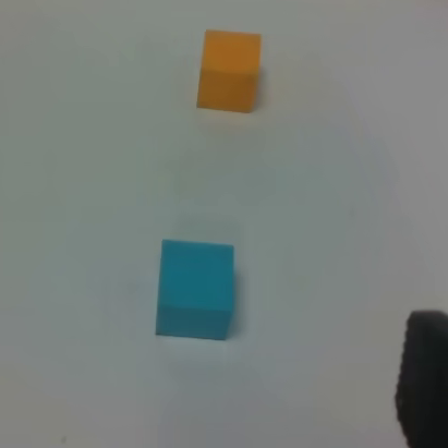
the orange block @ (229, 70) z distance from camera	46.2 cm.
real length of the orange block @ (229, 70)	5.6 cm.
width across the orange block @ (229, 70)	4.0 cm.
dist the orange block @ (229, 70) to the blue block @ (196, 288)	17.3 cm.
